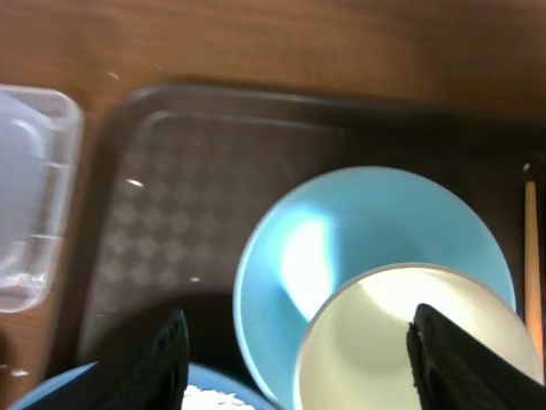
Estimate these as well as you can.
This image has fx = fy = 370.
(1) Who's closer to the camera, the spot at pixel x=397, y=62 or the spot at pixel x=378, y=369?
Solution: the spot at pixel x=378, y=369
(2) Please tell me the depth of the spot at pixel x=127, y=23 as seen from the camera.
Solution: around 258 mm
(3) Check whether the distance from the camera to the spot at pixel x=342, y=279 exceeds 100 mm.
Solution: yes
